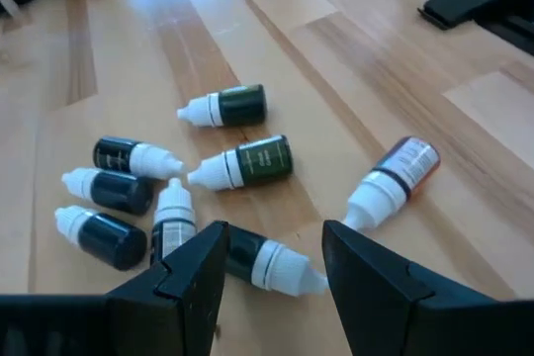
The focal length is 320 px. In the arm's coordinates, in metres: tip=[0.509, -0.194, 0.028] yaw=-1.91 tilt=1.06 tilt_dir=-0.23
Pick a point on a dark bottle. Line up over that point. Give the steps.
Dark bottle: at (263, 262)
Going straight down, the gripper lands at: (279, 247)
Gap right in the image: about -0.007 m
Gap up in the image: about -0.005 m
Image right, in the arm's axes = (cos(yaw), sin(yaw)) = (cos(-1.91), sin(-1.91)) = (-0.333, -0.943)
Image up, in the arm's axes = (-sin(yaw), cos(yaw)) = (0.943, -0.333)
Move = gap right * image right + gap up * image up = -0.007 * (-0.333, -0.943) + (-0.005) * (0.943, -0.333) = (-0.002, 0.008) m
New position = tip + move = (0.509, -0.194) + (-0.002, 0.008) = (0.507, -0.186) m
Distance to move = sqrt((-0.002)^2 + 0.008^2) = 0.008 m
Lined up to begin with (within 0.02 m)? 0.008 < 0.02, so yes
